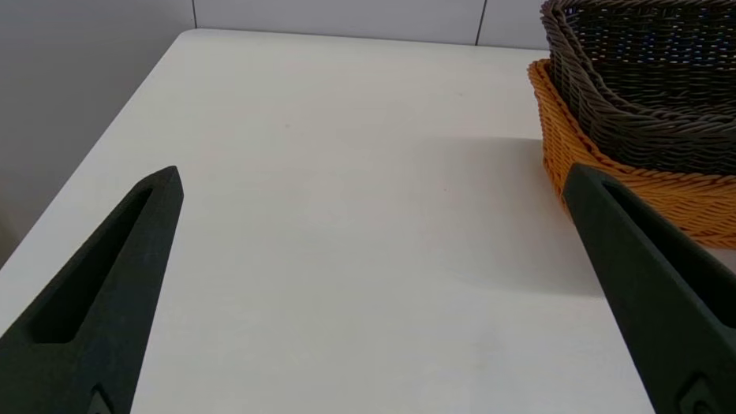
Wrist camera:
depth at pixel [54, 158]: 86 cm
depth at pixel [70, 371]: 7 cm
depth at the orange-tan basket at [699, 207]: 37 cm
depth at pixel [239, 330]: 33 cm
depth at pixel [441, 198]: 45 cm
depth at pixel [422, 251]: 40 cm
